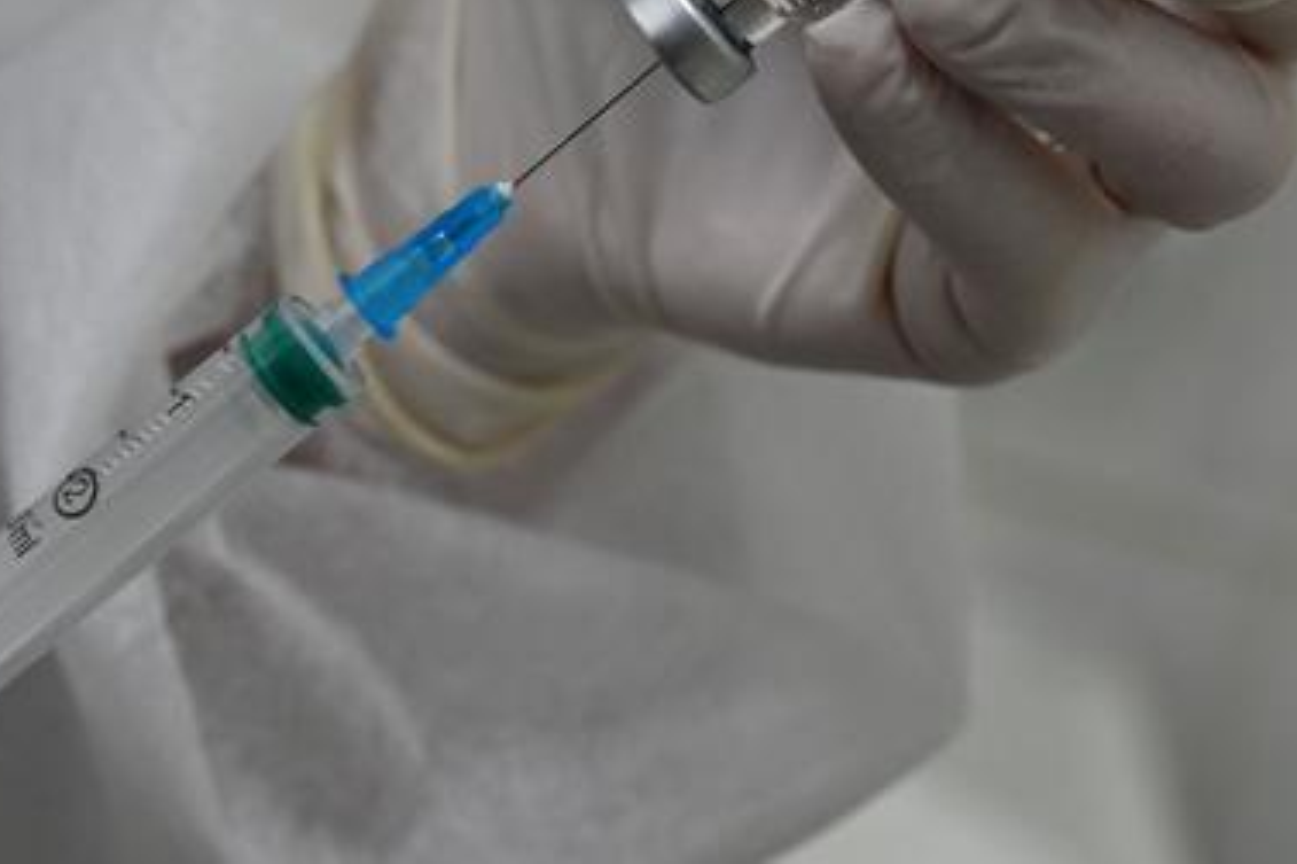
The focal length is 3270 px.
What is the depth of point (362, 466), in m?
0.354
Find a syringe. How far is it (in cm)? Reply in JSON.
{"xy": [129, 500], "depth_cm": 28.8}
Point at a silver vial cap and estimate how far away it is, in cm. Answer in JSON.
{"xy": [686, 32], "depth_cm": 28.4}
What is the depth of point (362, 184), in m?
0.362
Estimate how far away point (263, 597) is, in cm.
33.4
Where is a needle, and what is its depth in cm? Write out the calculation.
Pixel: (583, 125)
Opposite edges: (510, 184), (658, 63)
Apparent size = √((658 − 510)² + (184 − 63)²) = 191 px
Real size ≈ 1.7 cm
Distance = focal length × real size / apparent size = 3270 × 1.7 / 191 = 29.1 cm
